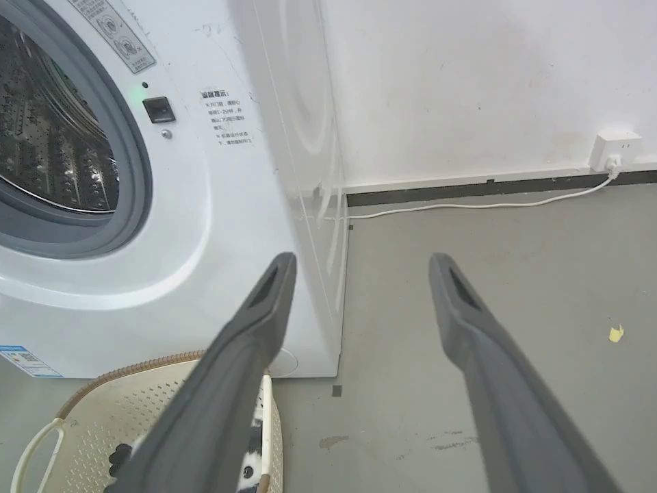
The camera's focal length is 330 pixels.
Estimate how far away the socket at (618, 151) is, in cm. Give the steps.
Actual size ≈ 11.3 cm
Edges: (592, 151), (640, 151)
Apparent size = 640 - 592 = 48 px
Depth = focal length * actual size / apparent size = 330 * 11.3 / 48 = 77.7 cm
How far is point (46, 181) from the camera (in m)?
0.506
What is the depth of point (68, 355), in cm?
55.9
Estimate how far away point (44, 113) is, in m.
0.467
